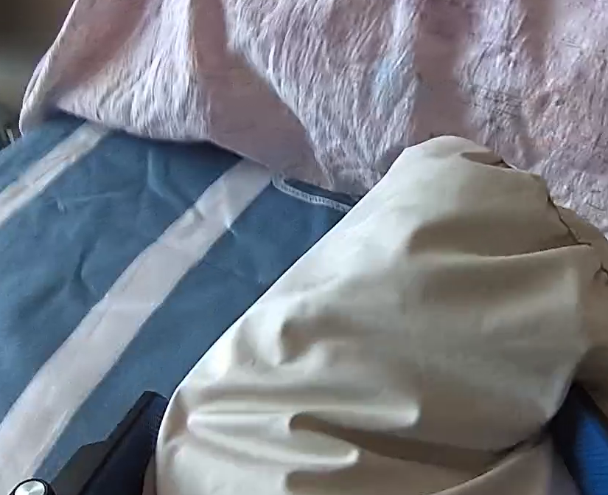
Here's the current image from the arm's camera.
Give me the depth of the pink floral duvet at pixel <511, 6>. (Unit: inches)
roughly 6.1 inches
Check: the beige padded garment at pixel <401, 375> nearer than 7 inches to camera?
yes
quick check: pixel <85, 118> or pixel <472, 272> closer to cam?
pixel <472, 272>
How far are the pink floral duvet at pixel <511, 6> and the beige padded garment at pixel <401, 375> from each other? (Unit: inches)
roughly 6.2 inches
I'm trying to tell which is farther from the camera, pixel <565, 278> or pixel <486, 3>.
pixel <486, 3>
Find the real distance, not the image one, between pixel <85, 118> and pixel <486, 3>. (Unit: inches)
roughly 11.2 inches
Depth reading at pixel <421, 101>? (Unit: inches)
roughly 7.1 inches
